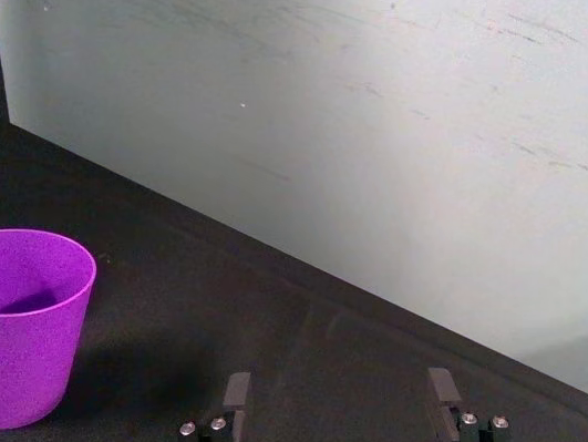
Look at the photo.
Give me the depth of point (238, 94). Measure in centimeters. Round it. 72 centimeters or so.
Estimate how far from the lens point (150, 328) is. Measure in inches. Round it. I'd estimate 13 inches.
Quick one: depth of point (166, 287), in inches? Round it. Maybe 14 inches.
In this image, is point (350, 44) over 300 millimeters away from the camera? Yes.
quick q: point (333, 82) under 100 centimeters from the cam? Yes.
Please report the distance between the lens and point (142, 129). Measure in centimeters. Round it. I'd estimate 81 centimeters.
